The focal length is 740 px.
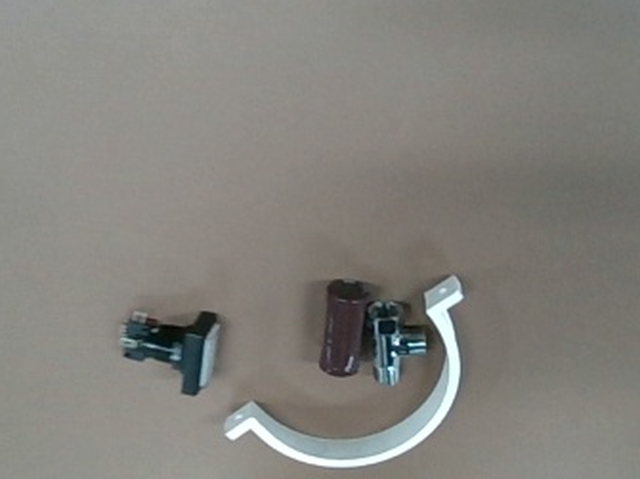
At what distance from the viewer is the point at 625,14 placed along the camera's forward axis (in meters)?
0.435

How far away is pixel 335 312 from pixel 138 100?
182mm

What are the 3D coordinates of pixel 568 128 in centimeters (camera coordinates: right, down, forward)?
(15.4, -6.8, 46.1)

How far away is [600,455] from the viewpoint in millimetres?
561

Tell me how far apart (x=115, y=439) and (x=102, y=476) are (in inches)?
1.47

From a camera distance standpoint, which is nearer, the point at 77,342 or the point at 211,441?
the point at 77,342

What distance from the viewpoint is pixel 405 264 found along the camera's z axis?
1.628ft

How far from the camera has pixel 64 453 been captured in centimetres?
55.6

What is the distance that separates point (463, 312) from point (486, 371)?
0.053 m

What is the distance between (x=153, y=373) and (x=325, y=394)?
12.5 centimetres

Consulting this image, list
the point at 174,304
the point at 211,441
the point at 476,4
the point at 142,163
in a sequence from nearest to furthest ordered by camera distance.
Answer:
1. the point at 476,4
2. the point at 142,163
3. the point at 174,304
4. the point at 211,441

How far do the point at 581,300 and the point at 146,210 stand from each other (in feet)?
0.986

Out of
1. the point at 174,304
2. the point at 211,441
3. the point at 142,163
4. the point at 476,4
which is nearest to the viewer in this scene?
the point at 476,4

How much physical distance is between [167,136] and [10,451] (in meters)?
0.281

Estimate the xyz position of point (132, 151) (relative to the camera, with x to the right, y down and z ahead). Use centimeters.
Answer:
(-11.7, -5.5, 46.6)

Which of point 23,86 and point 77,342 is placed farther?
point 77,342

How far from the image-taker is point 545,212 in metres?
0.483

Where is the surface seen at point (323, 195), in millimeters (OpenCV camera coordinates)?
(2, -28, 477)

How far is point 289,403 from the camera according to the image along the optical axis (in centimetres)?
54.0

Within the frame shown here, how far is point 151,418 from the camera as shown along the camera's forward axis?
1.785 feet

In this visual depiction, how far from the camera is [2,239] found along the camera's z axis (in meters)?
0.488

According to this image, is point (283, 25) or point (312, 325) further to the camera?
point (312, 325)

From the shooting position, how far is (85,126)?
45.9 cm
